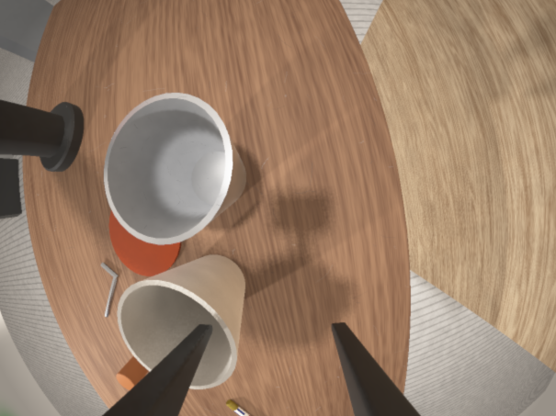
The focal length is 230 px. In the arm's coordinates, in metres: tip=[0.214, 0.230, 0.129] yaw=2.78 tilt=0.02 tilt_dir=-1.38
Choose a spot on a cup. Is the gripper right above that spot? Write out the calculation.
Cup: pixel (178, 314)
Spot straight below the gripper: (277, 271)
Offset right in the image ≈ -0.083 m
Offset up in the image ≈ -0.025 m
Image right, in the arm's axes = (cos(yaw), sin(yaw)) = (cos(2.78), sin(2.78)) = (-0.935, 0.354)
Image up, in the arm's axes = (-sin(yaw), cos(yaw)) = (-0.354, -0.935)
Move = offset right × image right + offset up × image up = -0.083 × (-0.935, 0.354) + (-0.025) × (-0.354, -0.935) = (0.086, -0.006) m
Target = tip + move = (0.214, 0.230) + (0.086, -0.006) = (0.300, 0.224) m
Distance to move = √(0.086² + (-0.006)²) = 0.086 m
Lined up (within 0.02 m)? 0.086 ≥ 0.02, so no
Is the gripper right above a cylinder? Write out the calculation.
Cylinder: pixel (131, 374)
Spot straight below the gripper: (277, 271)
Offset right in the image ≈ -0.170 m
Offset up in the image ≈ -0.118 m
Image right, in the arm's axes = (cos(yaw), sin(yaw)) = (cos(2.78), sin(2.78)) = (-0.935, 0.354)
Image up, in the arm's axes = (-sin(yaw), cos(yaw)) = (-0.354, -0.935)
Move = offset right × image right + offset up × image up = -0.170 × (-0.935, 0.354) + (-0.118) × (-0.354, -0.935) = (0.201, 0.050) m
Target = tip + move = (0.214, 0.230) + (0.201, 0.050) = (0.415, 0.280) m
Distance to move = √(0.201² + 0.050²) = 0.207 m
Lined up (within 0.02 m)? 0.207 ≥ 0.02, so no
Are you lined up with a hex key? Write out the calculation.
Hex key: pixel (111, 288)
Spot straight below the gripper: (277, 271)
Offset right in the image ≈ -0.191 m
Offset up in the image ≈ -0.024 m
Image right, in the arm's axes = (cos(yaw), sin(yaw)) = (cos(2.78), sin(2.78)) = (-0.935, 0.354)
Image up, in the arm's axes = (-sin(yaw), cos(yaw)) = (-0.354, -0.935)
Move = offset right × image right + offset up × image up = -0.191 × (-0.935, 0.354) + (-0.024) × (-0.354, -0.935) = (0.187, -0.045) m
Target = tip + move = (0.214, 0.230) + (0.187, -0.045) = (0.401, 0.185) m
Distance to move = √(0.187² + (-0.045)²) = 0.192 m
Lined up (within 0.02 m)? 0.192 ≥ 0.02, so no
